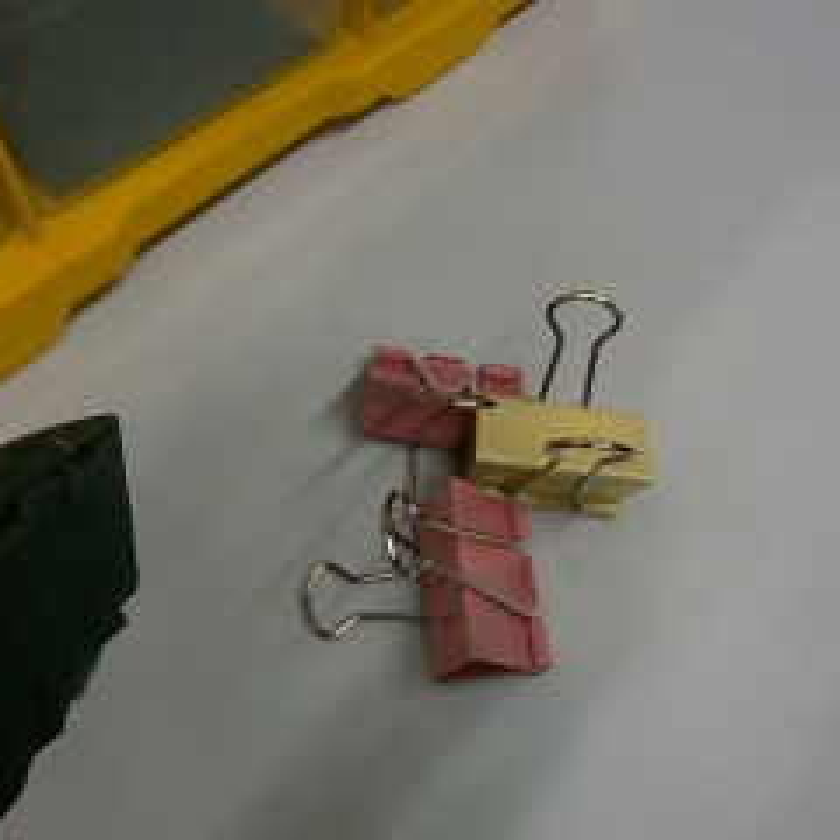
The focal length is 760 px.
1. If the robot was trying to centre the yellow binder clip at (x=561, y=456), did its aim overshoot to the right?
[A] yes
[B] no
B
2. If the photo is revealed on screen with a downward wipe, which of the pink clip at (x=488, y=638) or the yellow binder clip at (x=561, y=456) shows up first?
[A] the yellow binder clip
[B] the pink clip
A
